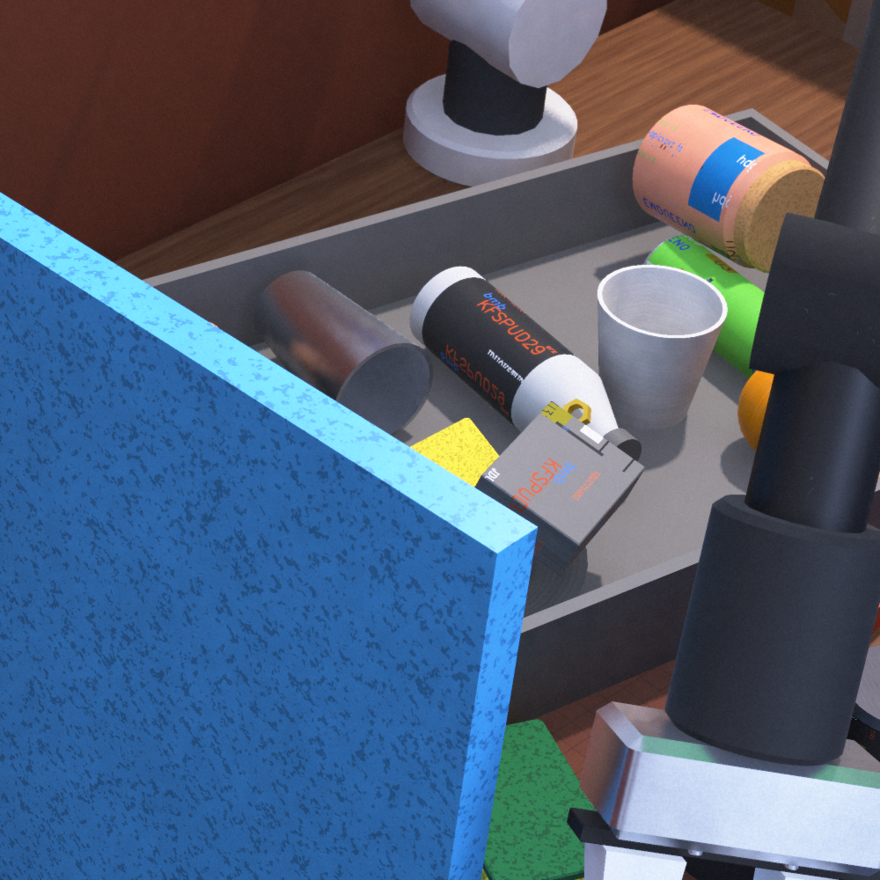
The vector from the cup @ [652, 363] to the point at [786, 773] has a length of 83 cm.
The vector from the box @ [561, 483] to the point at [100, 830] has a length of 53 cm.
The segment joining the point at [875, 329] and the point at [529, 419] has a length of 83 cm.
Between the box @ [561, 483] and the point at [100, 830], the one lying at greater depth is the box @ [561, 483].
